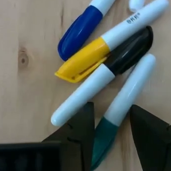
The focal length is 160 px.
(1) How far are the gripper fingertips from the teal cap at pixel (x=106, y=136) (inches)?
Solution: Close to 0.8 in.
